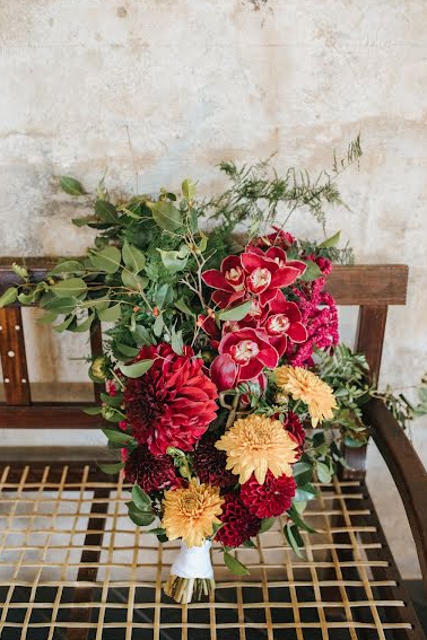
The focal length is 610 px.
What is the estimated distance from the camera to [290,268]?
32.1 inches

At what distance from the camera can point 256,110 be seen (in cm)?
103

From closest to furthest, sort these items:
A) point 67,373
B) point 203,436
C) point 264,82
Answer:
point 203,436 < point 264,82 < point 67,373

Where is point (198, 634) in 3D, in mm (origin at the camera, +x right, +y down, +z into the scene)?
(-33, 672, 1298)

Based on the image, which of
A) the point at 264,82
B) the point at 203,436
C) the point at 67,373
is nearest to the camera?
the point at 203,436

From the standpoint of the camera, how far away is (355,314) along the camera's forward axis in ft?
3.90

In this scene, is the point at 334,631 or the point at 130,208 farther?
the point at 334,631

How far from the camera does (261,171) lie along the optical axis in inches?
42.0

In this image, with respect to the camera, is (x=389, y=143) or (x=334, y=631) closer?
(x=389, y=143)

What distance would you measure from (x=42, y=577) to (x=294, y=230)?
0.99m

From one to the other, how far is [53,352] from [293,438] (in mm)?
584

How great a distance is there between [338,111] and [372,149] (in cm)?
9

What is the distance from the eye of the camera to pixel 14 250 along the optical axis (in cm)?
112

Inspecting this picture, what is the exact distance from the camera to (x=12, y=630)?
1284 mm

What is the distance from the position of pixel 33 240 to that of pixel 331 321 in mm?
566

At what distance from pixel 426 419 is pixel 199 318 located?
27.1 inches

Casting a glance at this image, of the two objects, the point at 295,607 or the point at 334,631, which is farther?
the point at 334,631

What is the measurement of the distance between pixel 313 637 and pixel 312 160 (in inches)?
40.2

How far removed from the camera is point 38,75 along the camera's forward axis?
1004 millimetres

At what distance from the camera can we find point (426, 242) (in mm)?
1130

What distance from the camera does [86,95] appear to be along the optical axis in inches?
40.1

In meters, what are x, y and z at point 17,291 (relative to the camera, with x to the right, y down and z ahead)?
(-0.33, -0.05, 1.02)

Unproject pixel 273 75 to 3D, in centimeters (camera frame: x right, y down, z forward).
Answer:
(10, -41, 101)
